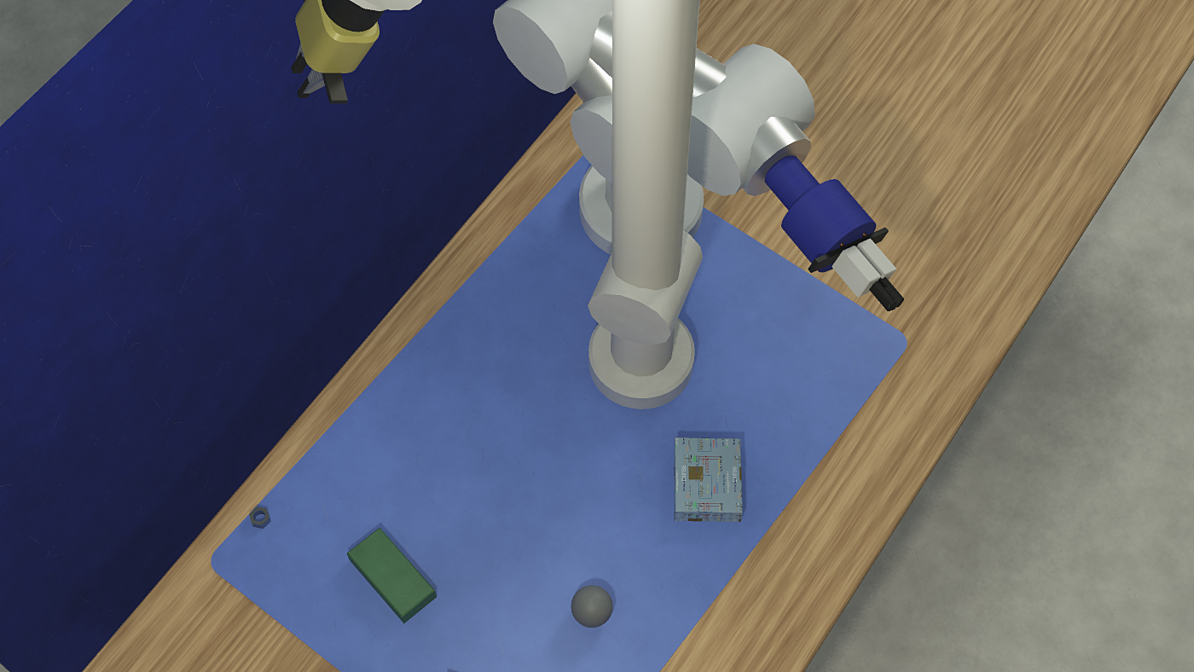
Distance (the nut at (259,512), the block at (391,575)): 0.17 m
nearer to lens (the box at (708,479) / the point at (221,489)): the box at (708,479)
depth reading for the block at (391,575): 1.66 m
the point at (568,91) depth from viewpoint: 2.75 m
camera range to the ball at (592,606): 1.63 m
farther from camera (the nut at (259,512) vs the point at (220,227)): the point at (220,227)
